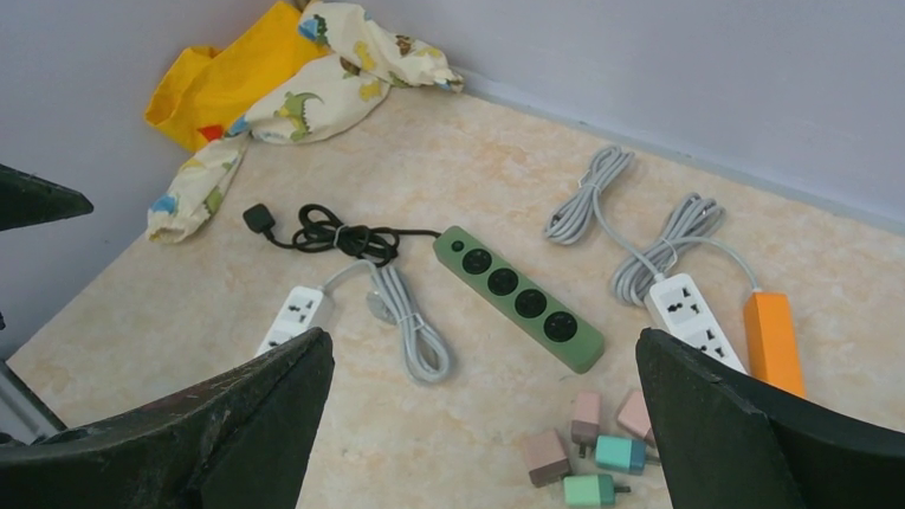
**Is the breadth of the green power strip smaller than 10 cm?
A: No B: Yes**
B: Yes

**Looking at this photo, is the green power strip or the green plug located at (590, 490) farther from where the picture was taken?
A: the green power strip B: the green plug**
A: the green power strip

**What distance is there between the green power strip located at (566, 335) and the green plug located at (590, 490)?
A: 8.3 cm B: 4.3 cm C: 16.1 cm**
C: 16.1 cm

